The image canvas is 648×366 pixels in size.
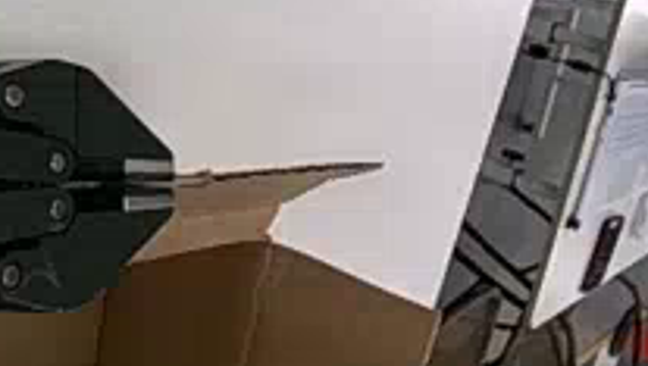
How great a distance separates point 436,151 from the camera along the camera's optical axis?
19.70 inches

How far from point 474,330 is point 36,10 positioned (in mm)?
1514

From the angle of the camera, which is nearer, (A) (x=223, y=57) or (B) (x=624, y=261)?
(A) (x=223, y=57)

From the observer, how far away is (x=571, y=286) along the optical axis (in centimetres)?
116.7

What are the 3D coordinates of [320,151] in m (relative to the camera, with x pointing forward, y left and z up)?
(0.418, 0.000, 0.019)

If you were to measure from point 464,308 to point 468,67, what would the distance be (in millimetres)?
1178

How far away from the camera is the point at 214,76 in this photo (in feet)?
1.14

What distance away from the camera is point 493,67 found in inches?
19.86

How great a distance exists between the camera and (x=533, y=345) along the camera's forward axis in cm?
198.7

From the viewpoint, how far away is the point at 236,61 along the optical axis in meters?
0.35

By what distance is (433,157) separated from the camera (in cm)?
50.2

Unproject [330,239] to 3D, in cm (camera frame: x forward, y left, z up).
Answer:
(45.8, -0.6, -3.8)

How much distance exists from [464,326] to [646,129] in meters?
0.71

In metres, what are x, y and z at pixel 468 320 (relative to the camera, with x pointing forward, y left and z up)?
(1.605, -0.350, -0.334)

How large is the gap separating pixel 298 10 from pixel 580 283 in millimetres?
1005

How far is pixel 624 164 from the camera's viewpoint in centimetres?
110.1

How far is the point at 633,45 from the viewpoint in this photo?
0.97 metres

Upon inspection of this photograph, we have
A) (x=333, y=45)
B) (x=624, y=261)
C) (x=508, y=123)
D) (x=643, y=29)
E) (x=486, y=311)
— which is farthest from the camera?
(x=508, y=123)

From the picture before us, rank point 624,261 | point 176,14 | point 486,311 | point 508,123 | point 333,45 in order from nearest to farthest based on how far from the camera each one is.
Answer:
1. point 176,14
2. point 333,45
3. point 624,261
4. point 486,311
5. point 508,123

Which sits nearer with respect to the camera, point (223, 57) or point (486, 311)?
point (223, 57)

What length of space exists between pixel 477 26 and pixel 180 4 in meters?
0.23

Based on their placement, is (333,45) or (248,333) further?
(333,45)

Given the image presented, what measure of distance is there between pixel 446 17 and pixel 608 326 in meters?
4.57
